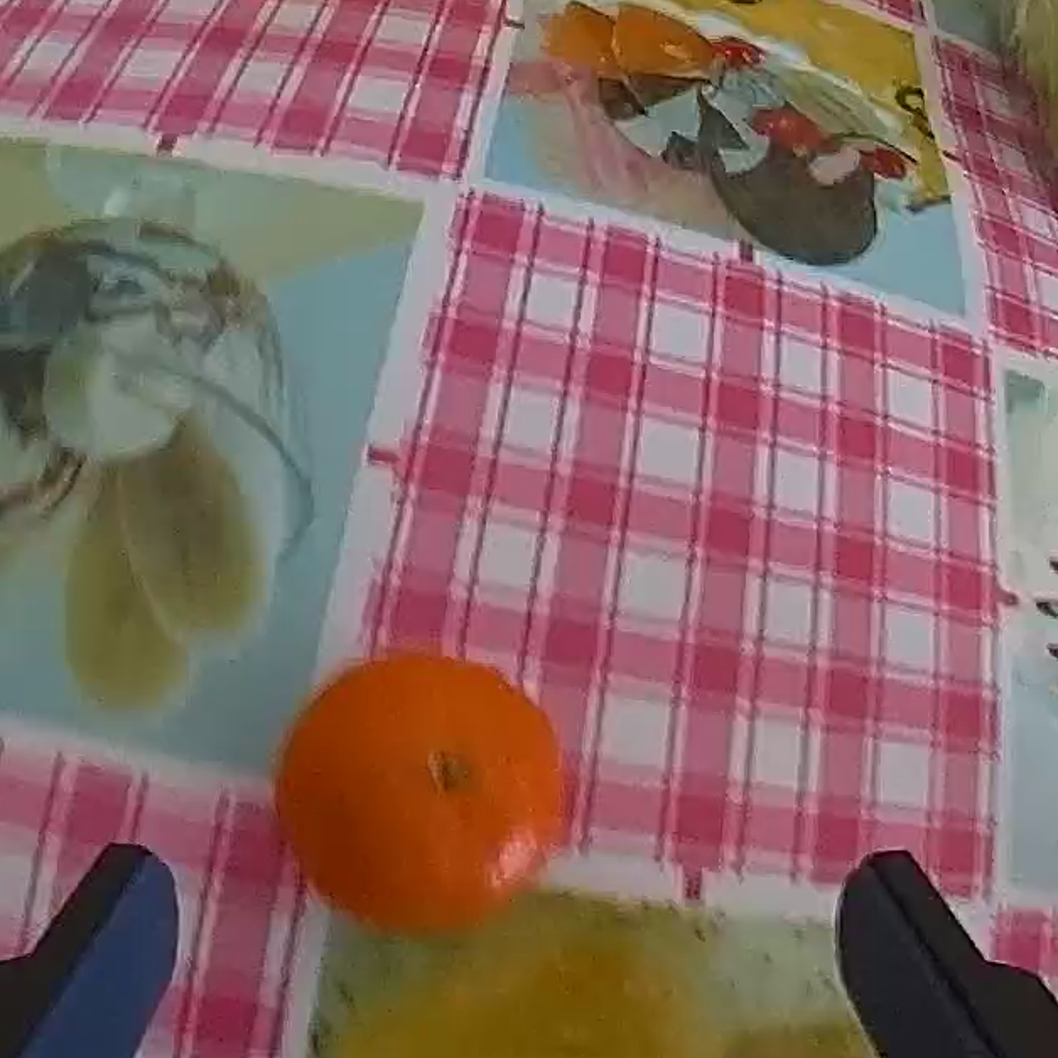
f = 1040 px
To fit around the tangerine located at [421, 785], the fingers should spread 1.5 inches.
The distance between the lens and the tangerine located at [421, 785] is 5.0 inches.
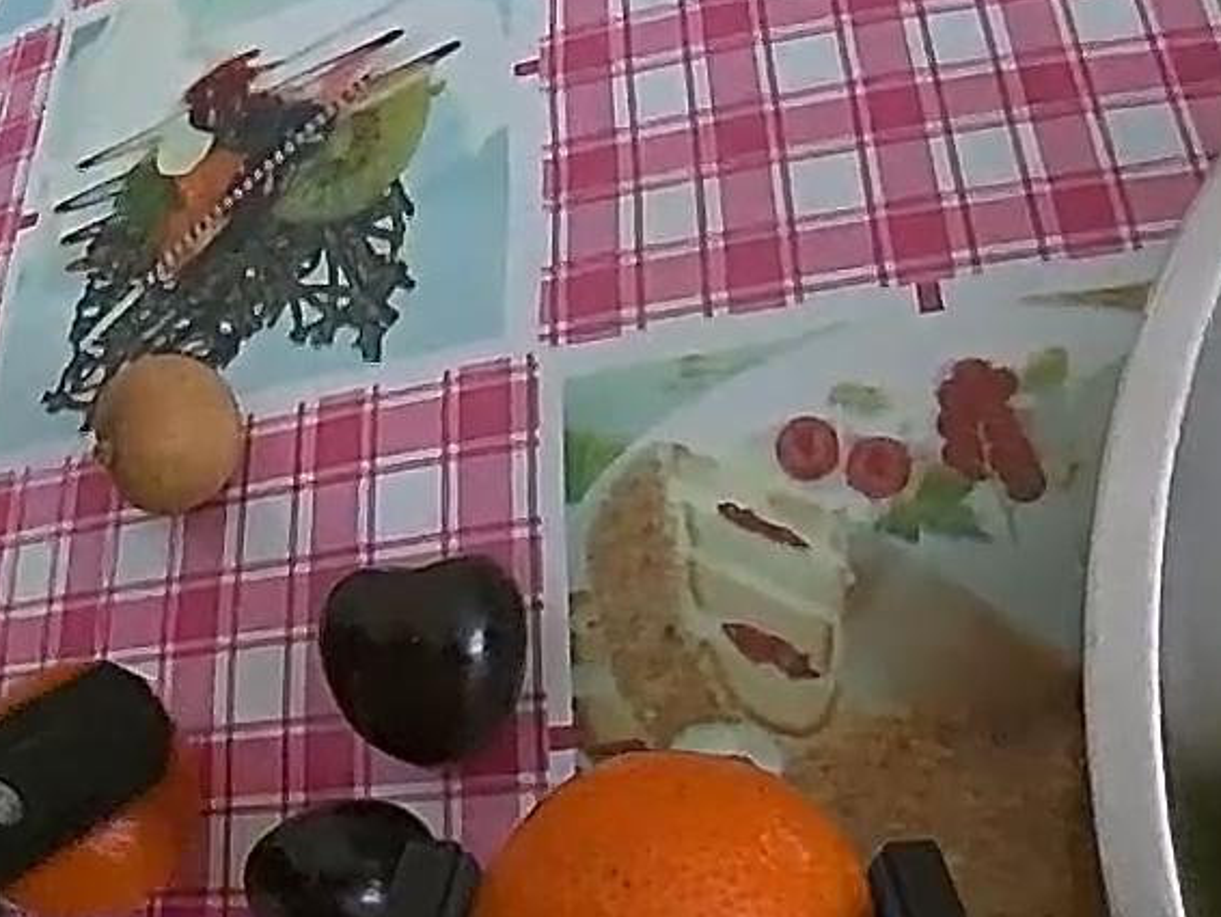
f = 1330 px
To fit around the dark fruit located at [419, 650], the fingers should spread 1.0 inches.
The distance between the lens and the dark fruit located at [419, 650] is 6.6 inches.
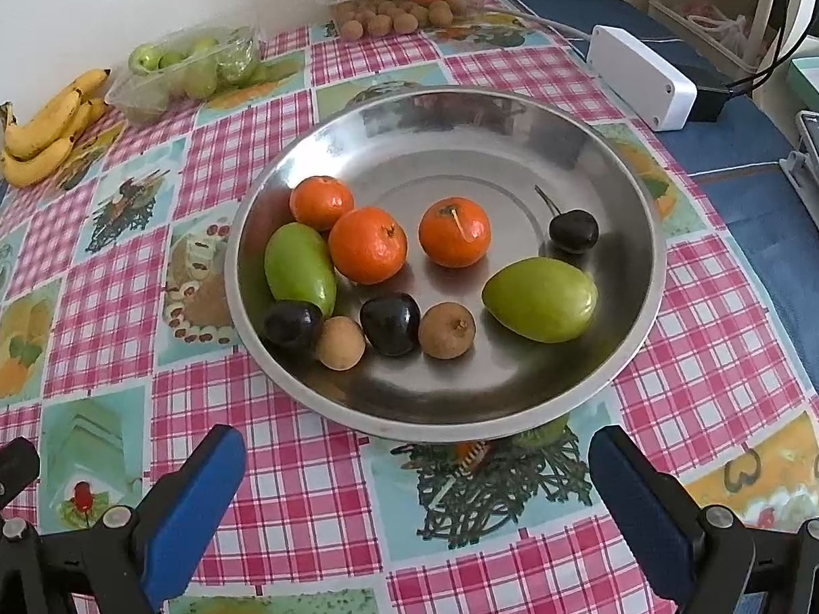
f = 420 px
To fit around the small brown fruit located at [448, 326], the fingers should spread 1.0 inches.
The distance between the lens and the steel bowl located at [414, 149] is 10.5 inches.
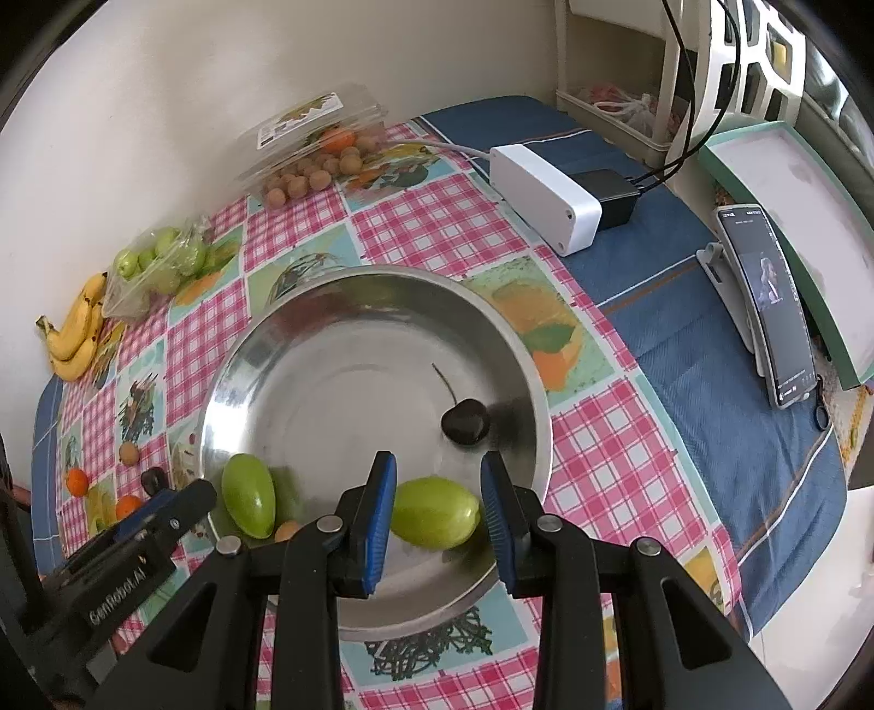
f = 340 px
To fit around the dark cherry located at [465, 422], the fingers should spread 1.0 inches.
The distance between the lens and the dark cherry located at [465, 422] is 7.0 inches.
